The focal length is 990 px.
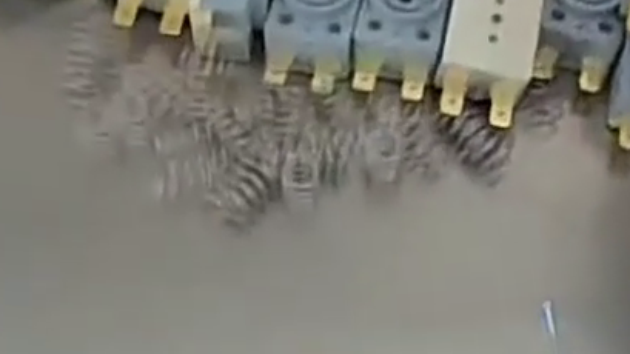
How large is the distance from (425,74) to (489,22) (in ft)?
0.081

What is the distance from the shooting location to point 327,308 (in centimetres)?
45.1

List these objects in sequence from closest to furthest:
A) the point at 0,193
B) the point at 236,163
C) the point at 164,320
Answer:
1. the point at 236,163
2. the point at 0,193
3. the point at 164,320

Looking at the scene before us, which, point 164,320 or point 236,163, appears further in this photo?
point 164,320

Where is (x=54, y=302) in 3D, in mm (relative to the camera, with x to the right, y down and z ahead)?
(-102, 49, 394)

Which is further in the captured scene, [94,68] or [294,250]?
[294,250]

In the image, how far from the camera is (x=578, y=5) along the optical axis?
0.301 metres

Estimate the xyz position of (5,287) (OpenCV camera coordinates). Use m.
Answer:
(-0.117, 0.042, 0.383)

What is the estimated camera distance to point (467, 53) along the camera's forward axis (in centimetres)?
28.9

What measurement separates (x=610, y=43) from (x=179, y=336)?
8.77 inches

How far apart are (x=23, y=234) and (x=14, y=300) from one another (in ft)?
0.084

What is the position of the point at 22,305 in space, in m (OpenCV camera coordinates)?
(-0.112, 0.049, 0.388)

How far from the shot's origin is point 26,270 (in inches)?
15.21

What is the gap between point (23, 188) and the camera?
0.382 meters

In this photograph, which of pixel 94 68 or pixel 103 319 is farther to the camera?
pixel 103 319

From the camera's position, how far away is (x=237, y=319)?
437 millimetres

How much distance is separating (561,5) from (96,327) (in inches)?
8.83

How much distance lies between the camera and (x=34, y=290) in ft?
1.277

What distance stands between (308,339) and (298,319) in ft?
0.035

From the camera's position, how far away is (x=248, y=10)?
0.297m

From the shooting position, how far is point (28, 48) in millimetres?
341

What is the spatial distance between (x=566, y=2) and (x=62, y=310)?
0.226 meters

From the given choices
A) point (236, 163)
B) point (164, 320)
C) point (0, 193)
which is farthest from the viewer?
point (164, 320)
